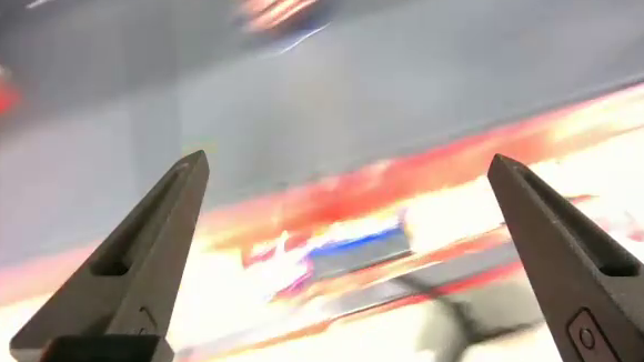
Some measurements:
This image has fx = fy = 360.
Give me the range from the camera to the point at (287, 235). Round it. 26 cm
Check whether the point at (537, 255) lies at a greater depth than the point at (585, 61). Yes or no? no
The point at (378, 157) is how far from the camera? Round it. 25 cm
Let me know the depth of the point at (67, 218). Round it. 28 cm
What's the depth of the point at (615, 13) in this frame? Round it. 27 cm
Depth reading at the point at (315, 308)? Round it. 26 cm
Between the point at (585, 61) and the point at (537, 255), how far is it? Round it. 23 cm
